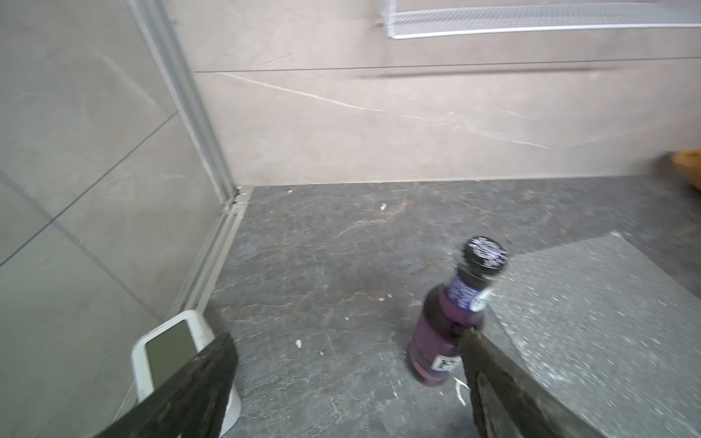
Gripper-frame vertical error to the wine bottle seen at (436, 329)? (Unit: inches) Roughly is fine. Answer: The TCP, moving up or down in the tool frame to center on the wine bottle seen at (436, 329), needs to go 4 inches down.
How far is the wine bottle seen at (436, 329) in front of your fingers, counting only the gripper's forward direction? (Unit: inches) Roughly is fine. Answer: Measured along the approach axis, the fingertips are short of the wine bottle by 3 inches.
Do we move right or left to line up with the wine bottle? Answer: In the photo, the wine bottle is found to the right of the gripper.
